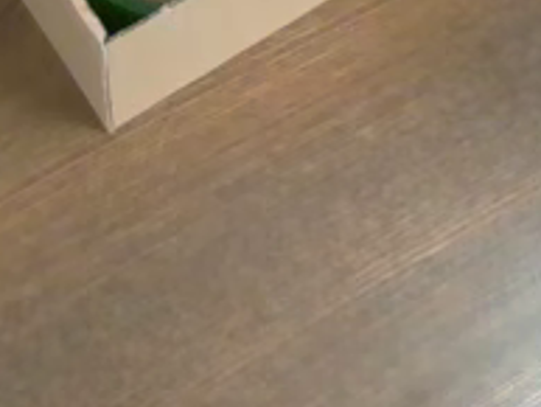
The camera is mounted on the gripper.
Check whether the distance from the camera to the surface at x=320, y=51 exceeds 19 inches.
No
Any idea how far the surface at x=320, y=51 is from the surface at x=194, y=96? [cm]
Roughly 5.7 centimeters in a straight line.
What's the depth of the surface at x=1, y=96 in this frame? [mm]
Roughly 366 millimeters.
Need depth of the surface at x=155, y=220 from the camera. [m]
The camera is 0.365 meters from the surface at x=155, y=220.
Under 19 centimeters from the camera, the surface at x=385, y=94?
No
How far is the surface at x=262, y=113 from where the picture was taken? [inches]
I'd say 14.9 inches.
